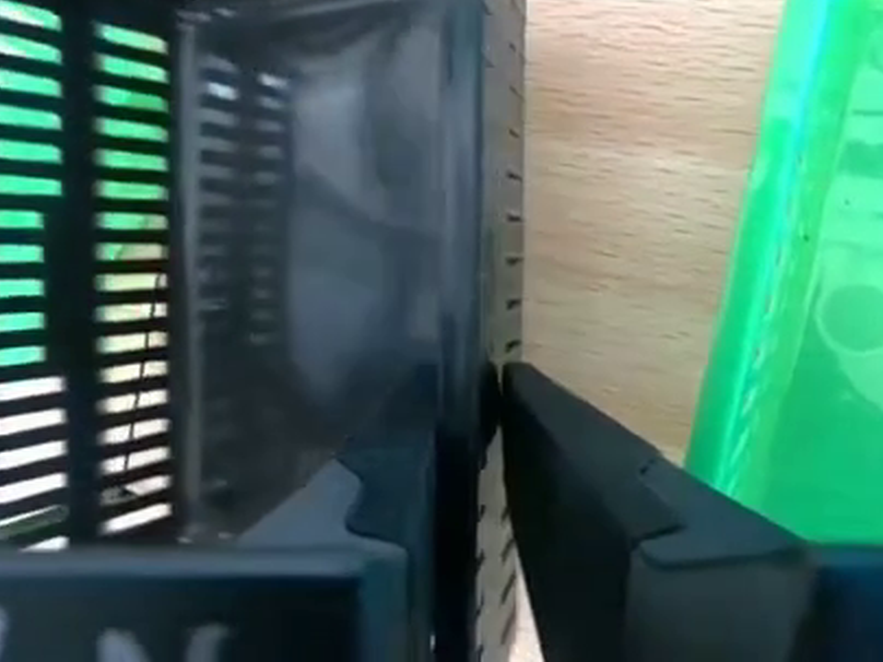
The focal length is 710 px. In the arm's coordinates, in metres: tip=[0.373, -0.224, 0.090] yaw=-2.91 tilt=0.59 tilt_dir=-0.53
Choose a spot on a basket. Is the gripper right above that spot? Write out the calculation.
Basket: pixel (466, 269)
Going straight down, the gripper lands at: (557, 361)
Error right in the image: about 0.004 m
Error up in the image: about 0.018 m
Image right, in the arm's axes = (cos(yaw), sin(yaw)) = (cos(-2.91), sin(-2.91)) = (-0.973, -0.230)
Image up, in the arm's axes = (-sin(yaw), cos(yaw)) = (0.230, -0.973)
Move = error right * image right + error up * image up = 0.004 * (-0.973, -0.230) + 0.018 * (0.230, -0.973) = (0.000, -0.018) m
New position = tip + move = (0.373, -0.224) + (0.000, -0.018) = (0.373, -0.242) m
Distance to move = sqrt(0.000^2 + (-0.018)^2) = 0.018 m
Lined up (within 0.02 m)? 0.018 < 0.02, so yes
